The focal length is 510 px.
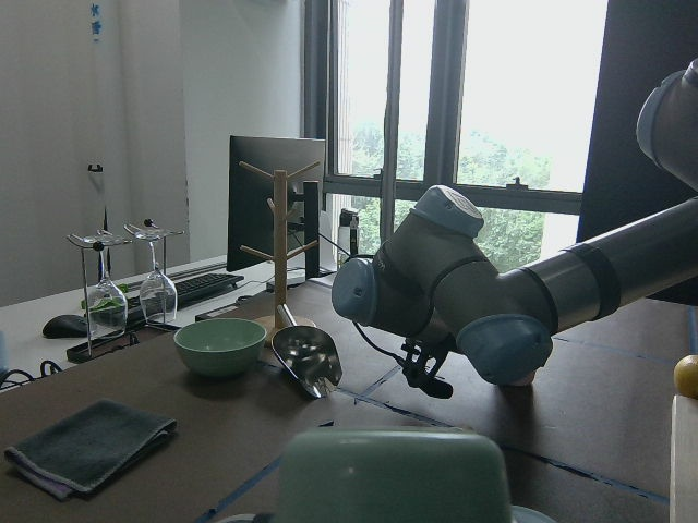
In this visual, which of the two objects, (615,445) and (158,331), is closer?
(615,445)

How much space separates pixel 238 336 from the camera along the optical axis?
0.81 metres

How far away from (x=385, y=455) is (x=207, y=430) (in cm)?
55.1

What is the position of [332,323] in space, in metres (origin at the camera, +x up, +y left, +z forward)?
(-0.115, 0.034, 0.992)

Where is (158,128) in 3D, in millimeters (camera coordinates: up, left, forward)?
(652, 910, 2421)

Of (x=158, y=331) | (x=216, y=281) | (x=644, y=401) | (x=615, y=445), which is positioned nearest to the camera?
(x=615, y=445)

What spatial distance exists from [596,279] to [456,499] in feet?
1.59

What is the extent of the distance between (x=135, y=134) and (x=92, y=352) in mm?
1771

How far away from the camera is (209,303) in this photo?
137.1 centimetres

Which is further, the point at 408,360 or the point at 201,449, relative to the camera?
the point at 408,360

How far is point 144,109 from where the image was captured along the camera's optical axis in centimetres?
242.7

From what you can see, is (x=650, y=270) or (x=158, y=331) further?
(x=158, y=331)

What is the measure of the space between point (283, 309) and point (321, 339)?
0.13 m

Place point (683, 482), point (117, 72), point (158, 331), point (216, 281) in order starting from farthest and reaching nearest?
point (117, 72) → point (216, 281) → point (158, 331) → point (683, 482)

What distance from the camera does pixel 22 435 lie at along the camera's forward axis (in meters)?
0.59

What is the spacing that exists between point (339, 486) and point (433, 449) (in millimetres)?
22

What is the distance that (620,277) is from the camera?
21.00 inches

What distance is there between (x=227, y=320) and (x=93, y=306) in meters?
0.36

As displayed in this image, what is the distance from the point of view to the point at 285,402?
682 millimetres

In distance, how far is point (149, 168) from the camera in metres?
2.50

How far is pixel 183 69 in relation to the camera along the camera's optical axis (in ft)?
7.60

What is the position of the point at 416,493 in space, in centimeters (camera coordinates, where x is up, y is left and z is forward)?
(-4.9, -1.4, 10.9)

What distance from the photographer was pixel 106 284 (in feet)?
3.30
